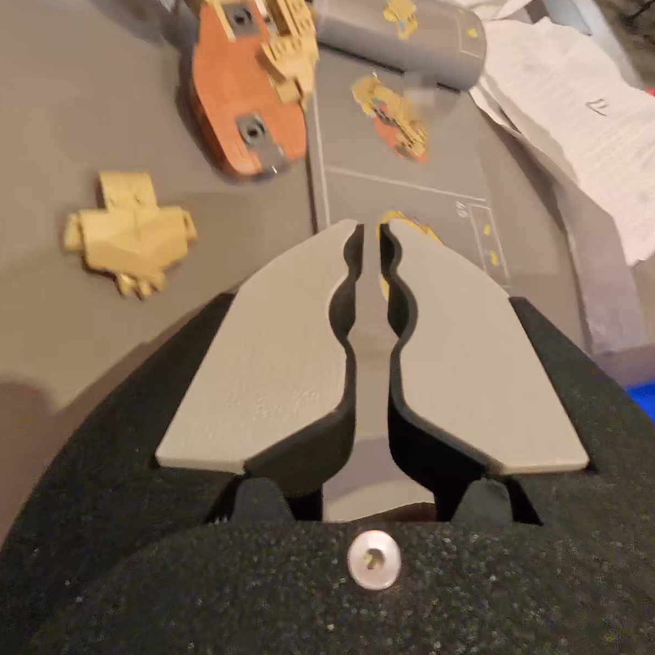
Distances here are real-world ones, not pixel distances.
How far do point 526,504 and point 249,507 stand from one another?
3.7 centimetres

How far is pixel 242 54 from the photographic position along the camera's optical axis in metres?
0.182

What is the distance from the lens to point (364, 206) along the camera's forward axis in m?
0.223

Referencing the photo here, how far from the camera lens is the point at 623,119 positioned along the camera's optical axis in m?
0.304

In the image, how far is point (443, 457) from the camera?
0.232 feet

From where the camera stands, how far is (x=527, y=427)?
0.069m

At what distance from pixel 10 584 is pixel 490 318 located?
80mm

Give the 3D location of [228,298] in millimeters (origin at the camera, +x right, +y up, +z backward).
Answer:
(-20, 8, -97)

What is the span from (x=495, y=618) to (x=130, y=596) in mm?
38

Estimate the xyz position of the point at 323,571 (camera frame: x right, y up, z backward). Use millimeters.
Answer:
(0, -26, -54)

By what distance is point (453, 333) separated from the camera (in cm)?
8.5

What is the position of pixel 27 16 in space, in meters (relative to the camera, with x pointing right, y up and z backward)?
(-0.126, 0.133, -0.181)

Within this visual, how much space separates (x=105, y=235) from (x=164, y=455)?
0.112 m

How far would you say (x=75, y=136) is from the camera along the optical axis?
17.7 centimetres

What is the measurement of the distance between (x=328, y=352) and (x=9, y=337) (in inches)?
4.80

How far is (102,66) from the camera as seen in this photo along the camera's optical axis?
0.619 feet

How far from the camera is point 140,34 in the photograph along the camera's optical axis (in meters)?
0.200
